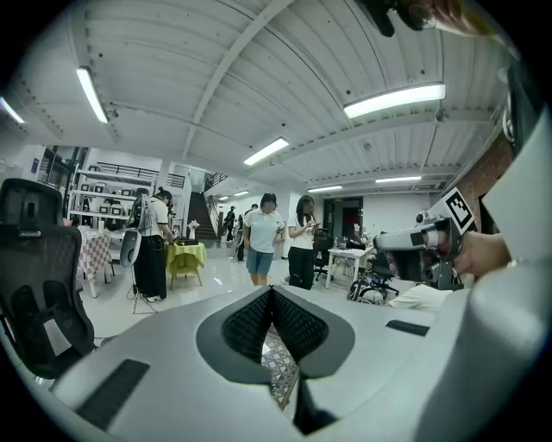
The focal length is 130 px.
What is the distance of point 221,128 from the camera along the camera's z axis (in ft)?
6.769

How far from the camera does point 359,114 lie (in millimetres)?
1120

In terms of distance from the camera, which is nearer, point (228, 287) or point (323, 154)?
point (228, 287)

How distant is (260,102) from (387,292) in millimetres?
3844

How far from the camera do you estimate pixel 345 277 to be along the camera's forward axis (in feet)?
9.072

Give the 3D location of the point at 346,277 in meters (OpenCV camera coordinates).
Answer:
(1.746, 1.339, 2.769)

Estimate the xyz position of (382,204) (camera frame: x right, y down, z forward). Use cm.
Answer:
(424.5, -70.3, 420.6)

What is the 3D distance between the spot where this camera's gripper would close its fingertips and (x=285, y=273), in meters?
3.174

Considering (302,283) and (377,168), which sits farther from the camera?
(377,168)

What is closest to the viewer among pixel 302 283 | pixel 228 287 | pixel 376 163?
pixel 302 283

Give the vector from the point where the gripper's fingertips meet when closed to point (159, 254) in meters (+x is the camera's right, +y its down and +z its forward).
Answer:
(-1.360, 0.326, 1.111)

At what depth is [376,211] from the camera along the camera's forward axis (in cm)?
435.8

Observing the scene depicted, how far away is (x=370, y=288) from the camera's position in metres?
1.397

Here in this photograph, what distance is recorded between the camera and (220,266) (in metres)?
3.021

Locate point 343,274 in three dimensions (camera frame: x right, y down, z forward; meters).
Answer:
(1.761, 1.335, 2.926)

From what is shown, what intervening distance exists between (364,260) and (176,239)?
3899mm

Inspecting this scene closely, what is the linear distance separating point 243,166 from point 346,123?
9.648ft

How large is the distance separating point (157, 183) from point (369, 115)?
4535 mm

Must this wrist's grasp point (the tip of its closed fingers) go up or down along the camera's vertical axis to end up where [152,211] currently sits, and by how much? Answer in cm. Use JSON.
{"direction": "up", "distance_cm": 18.2}

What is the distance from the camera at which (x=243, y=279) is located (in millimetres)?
2474

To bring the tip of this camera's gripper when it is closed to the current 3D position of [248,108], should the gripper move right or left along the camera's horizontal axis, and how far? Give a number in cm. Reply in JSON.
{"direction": "left", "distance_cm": 39.5}

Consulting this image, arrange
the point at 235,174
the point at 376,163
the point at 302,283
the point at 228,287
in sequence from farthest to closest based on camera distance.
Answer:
the point at 235,174, the point at 376,163, the point at 228,287, the point at 302,283

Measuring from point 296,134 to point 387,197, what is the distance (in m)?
4.470

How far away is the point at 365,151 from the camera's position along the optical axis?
2.330 meters

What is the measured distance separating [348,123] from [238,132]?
6.586 feet

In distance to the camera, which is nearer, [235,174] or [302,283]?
[302,283]

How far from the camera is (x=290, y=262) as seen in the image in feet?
5.513
